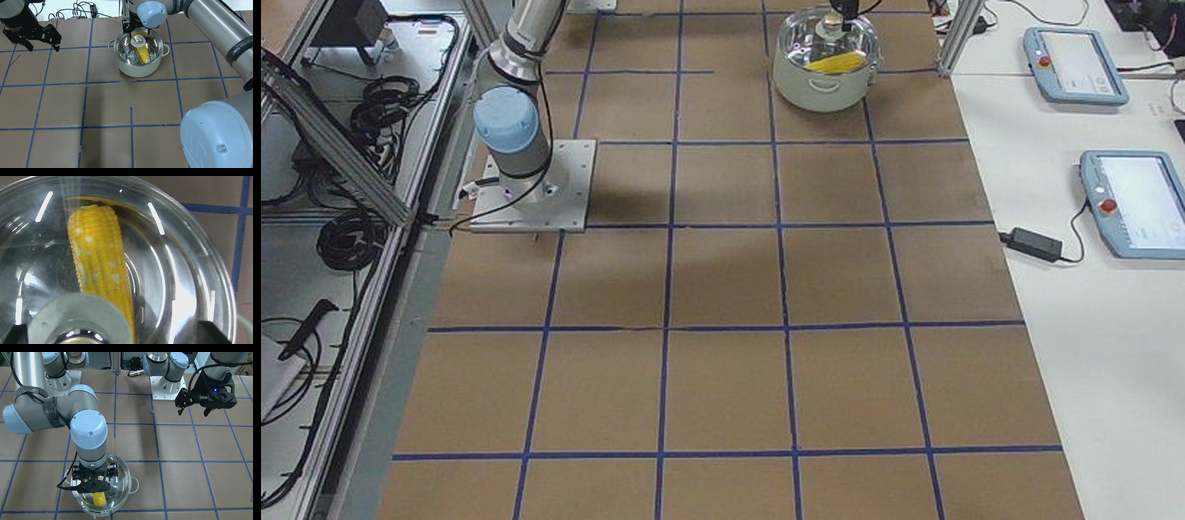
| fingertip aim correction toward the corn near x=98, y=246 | left 0.5 cm, then up 3.5 cm |
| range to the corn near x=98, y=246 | 24.5 cm |
